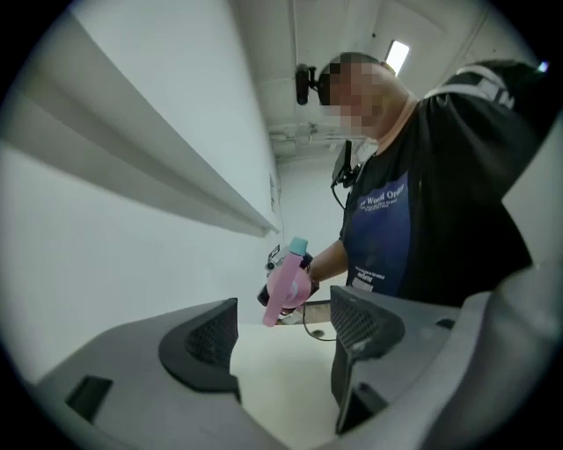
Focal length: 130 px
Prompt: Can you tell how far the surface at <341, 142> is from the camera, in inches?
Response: 88.5 in

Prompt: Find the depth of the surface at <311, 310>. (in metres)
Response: 2.107 m

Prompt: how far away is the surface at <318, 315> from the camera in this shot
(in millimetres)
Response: 1924 mm

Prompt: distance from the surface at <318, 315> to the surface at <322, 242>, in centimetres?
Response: 128.8 cm

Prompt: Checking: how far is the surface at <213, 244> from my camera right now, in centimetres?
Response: 62.0 cm

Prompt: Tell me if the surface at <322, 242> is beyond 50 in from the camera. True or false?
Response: true

